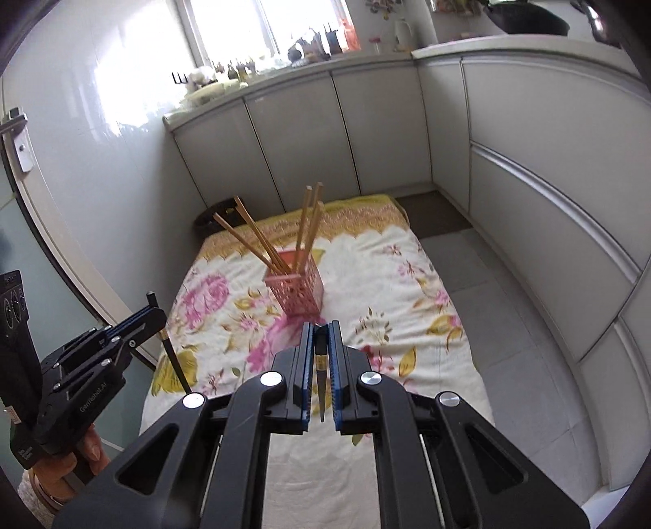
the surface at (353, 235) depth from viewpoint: 59.9 cm
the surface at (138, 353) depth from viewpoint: 49.2 cm
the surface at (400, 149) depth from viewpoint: 109.0 cm
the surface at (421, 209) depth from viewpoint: 117.7 cm
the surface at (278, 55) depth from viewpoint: 118.6 cm
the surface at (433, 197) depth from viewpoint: 123.1 cm
